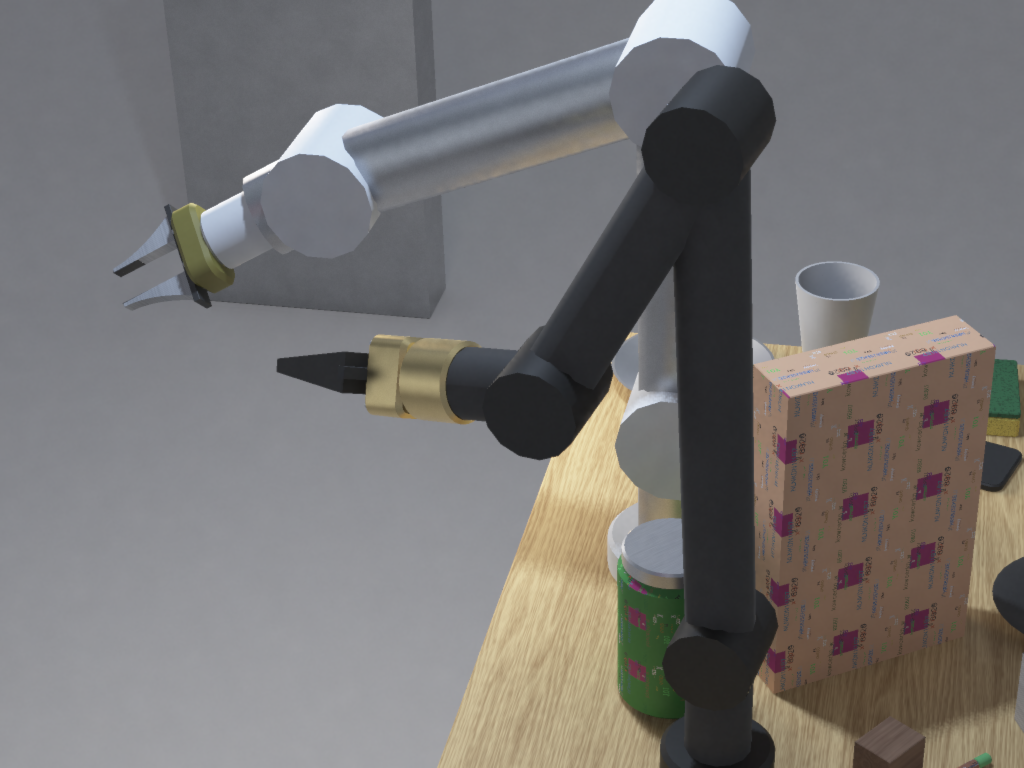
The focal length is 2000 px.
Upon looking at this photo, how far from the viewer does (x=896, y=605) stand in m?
1.654

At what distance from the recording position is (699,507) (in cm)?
141.0

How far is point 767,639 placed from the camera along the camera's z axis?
1.491 m

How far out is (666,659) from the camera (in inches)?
58.09

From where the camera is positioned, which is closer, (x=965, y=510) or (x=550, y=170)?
(x=965, y=510)

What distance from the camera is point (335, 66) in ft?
12.570

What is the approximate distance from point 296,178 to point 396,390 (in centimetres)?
33.2

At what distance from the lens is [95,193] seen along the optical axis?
15.226 feet

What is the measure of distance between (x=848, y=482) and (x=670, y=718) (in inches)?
9.53

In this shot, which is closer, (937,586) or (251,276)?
(937,586)

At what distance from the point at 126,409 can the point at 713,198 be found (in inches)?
105.74

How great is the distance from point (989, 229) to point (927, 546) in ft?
9.338

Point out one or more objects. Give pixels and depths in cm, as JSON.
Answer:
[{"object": "cup", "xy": [835, 303], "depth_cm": 201.8}]

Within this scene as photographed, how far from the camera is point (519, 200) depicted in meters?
4.545

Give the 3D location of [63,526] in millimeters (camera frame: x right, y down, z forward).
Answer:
(-780, 248, 3480)

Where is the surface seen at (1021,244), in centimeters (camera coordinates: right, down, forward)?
(109.1, -29.9, 428.9)

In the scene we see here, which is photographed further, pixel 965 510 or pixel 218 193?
pixel 218 193

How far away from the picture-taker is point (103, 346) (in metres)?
4.022
